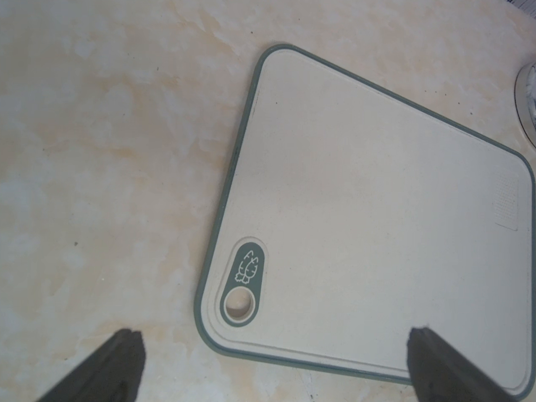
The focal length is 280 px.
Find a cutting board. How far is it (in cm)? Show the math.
Pixel: (375, 225)
Edge pixels: (358, 375), (402, 98)
Size in pixels = sqrt((402 - 358)^2 + (375 - 98)^2) = 280 px
Actual size ≈ 28.0 cm
Depth = focal length * actual size / size in pixels = 280 * 28.0 / 280 = 28.0 cm
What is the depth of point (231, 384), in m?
0.229
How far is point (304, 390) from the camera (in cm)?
24.6
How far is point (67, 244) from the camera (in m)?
0.211
